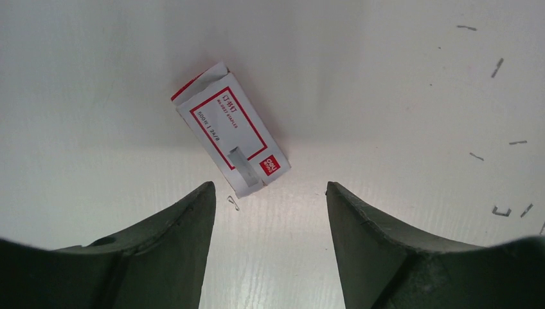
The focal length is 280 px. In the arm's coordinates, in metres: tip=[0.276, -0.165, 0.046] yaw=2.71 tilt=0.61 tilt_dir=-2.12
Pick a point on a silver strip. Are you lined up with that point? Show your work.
Silver strip: at (244, 166)
Going straight down, the gripper lands at: (267, 174)
Gap right in the picture ≈ -0.014 m
Gap up in the picture ≈ 0.006 m
Picture right, in the arm's axes = (cos(yaw), sin(yaw)) = (cos(2.71), sin(2.71)) = (-0.908, 0.418)
Picture up, in the arm's axes = (-sin(yaw), cos(yaw)) = (-0.418, -0.908)
Move = gap right * picture right + gap up * picture up = -0.014 * (-0.908, 0.418) + 0.006 * (-0.418, -0.908) = (0.010, -0.011) m
Goal = tip + move = (0.276, -0.165) + (0.010, -0.011) = (0.286, -0.176) m
Length of the move = sqrt(0.010^2 + (-0.011)^2) = 0.015 m
Lined up (within 0.02 m)? 0.015 < 0.02, so yes
